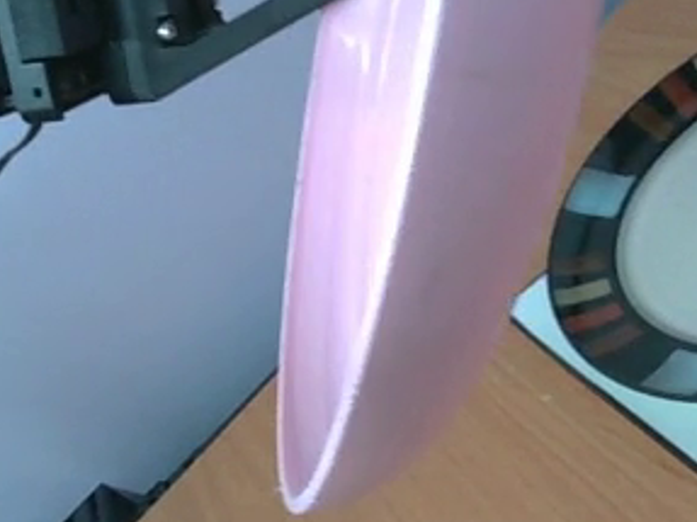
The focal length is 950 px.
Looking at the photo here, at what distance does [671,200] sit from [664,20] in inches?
7.89

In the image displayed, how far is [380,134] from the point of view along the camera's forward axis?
28.2 cm

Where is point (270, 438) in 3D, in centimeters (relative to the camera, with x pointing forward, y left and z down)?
(67.2, 5.6, 12.7)

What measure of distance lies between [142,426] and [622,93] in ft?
1.463

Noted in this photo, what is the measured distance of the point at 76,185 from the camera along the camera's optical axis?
2.245 feet

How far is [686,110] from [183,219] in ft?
1.187

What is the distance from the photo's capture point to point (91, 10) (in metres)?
0.283

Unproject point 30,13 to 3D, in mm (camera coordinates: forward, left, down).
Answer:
(271, 92, -72)

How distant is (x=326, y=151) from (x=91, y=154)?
427 mm

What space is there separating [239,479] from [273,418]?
1.99 inches

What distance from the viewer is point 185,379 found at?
2.553 feet

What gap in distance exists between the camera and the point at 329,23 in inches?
11.77

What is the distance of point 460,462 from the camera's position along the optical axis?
535mm

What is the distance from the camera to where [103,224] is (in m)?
0.702

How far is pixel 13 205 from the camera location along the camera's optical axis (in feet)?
2.207

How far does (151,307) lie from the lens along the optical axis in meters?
0.742

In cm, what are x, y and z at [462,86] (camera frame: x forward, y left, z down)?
(14.3, -1.6, -2.5)

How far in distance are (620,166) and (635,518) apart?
0.188m
